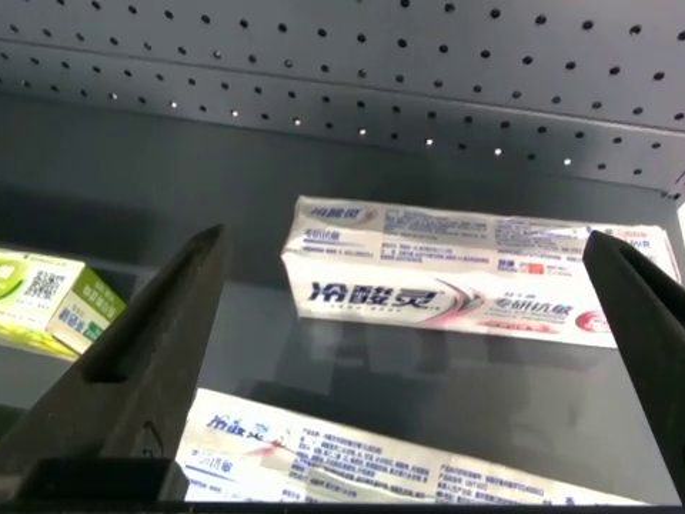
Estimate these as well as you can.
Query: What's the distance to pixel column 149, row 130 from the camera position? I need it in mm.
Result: 348mm
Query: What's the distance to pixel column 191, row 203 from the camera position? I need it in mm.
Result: 313mm
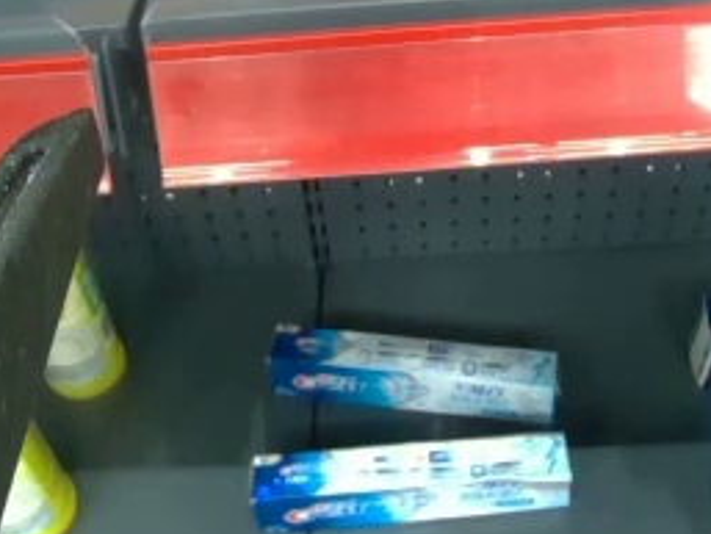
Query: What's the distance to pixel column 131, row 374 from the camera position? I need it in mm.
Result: 671mm
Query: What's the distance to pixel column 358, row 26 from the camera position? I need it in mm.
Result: 257mm
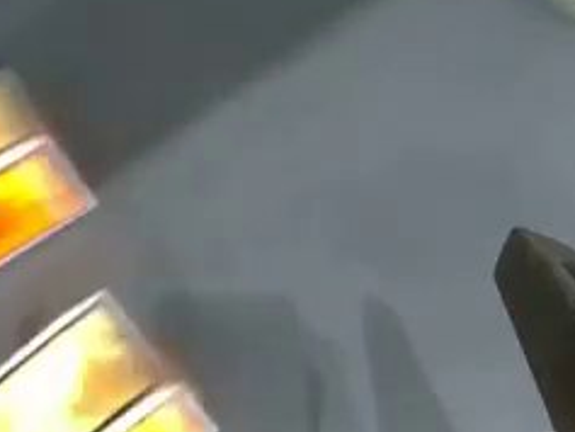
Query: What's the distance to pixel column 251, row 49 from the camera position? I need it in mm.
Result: 291mm
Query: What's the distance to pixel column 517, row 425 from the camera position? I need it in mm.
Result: 216mm
